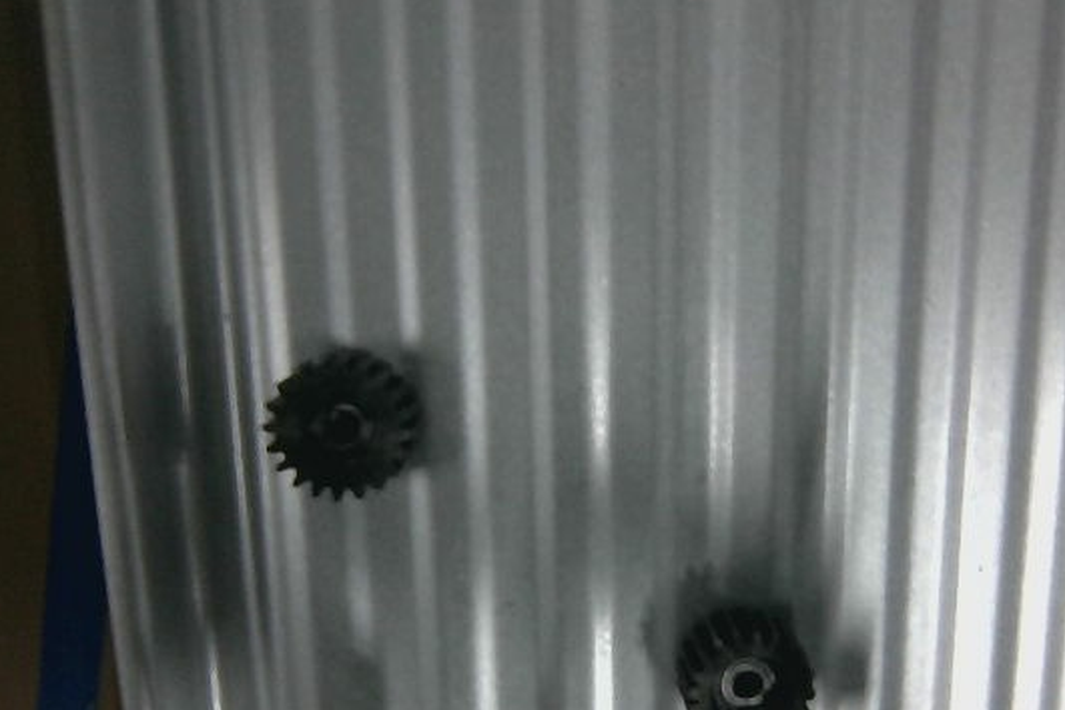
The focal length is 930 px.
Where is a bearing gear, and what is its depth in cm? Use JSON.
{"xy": [345, 424], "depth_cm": 13.7}
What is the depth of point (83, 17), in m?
0.128
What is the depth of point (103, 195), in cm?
13.3
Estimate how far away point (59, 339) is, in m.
0.145
